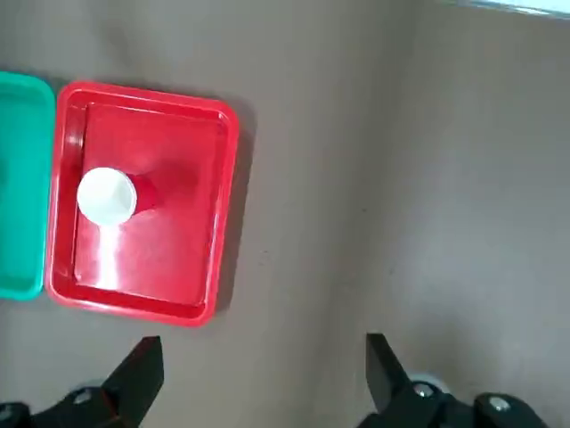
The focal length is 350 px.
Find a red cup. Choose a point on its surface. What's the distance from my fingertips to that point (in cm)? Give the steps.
Where the fingertips would meet: pixel (267, 336), depth ≈ 15.6 cm
Red cup: pixel (109, 197), depth ≈ 42.0 cm
Ahead = object depth - fingertip depth = 42.0 - 15.6 = 26.4 cm
Right of the fingertips ≈ -20.7 cm
Down from the fingertips ≈ -7.7 cm
Distance = √(ahead² + right² + down²) = √(26.4² + (-20.7)² + (-7.7)²) = 34.4 cm
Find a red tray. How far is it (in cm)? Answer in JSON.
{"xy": [179, 268], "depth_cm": 53.9}
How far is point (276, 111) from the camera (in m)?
0.50
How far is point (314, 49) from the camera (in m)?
0.49
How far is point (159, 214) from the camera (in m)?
0.53
